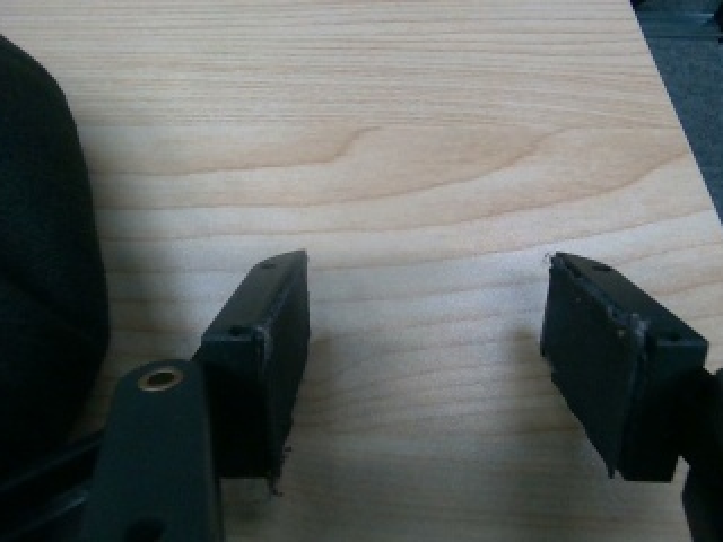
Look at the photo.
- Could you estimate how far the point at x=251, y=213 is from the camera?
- 0.132 m
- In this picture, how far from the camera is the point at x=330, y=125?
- 0.147 m
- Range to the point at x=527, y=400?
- 0.105 m
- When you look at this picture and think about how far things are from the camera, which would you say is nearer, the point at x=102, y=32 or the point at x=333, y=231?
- the point at x=333, y=231
